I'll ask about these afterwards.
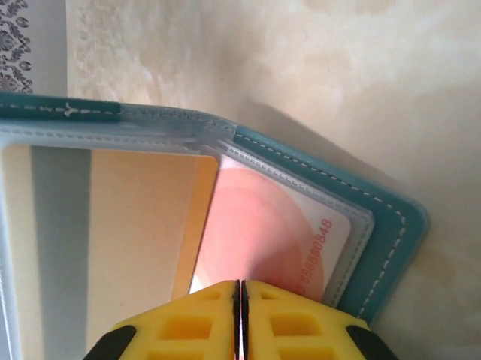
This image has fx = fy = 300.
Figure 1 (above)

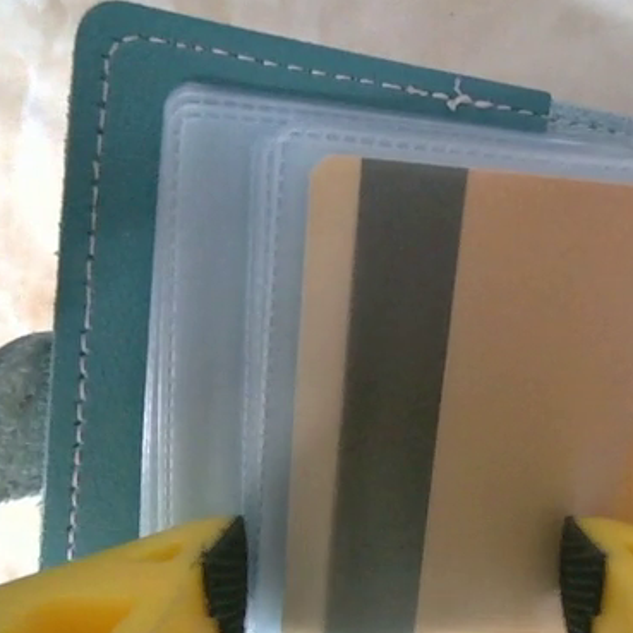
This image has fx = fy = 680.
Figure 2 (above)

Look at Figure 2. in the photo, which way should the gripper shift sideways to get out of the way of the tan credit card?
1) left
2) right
1
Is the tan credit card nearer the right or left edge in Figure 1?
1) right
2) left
2
